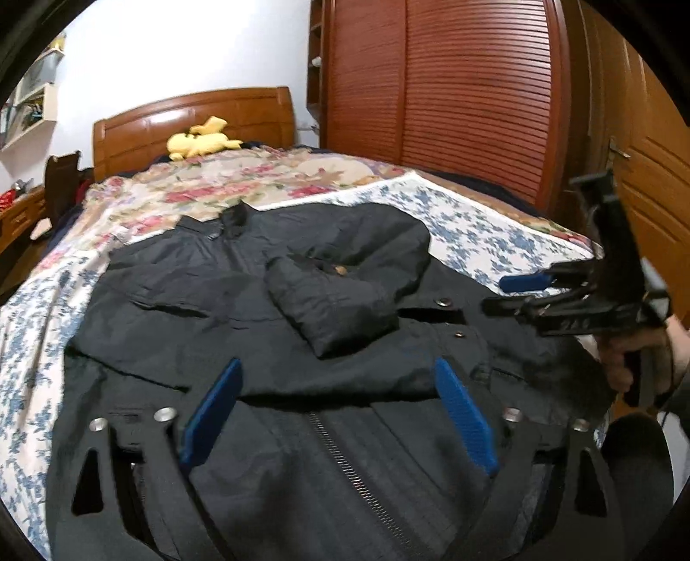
Where in the image do you see the jacket, and how far from the camera (in centimeters)? Don't guess: give 'null' if it isn't shown.

(241, 327), 25 cm

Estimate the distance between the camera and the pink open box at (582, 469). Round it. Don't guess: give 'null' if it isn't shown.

null

Give a pixel on the headboard, and its distance along the optical axis in centimeters. Don't guess: give 'null' if it isn't shown.

(194, 111), 124 cm

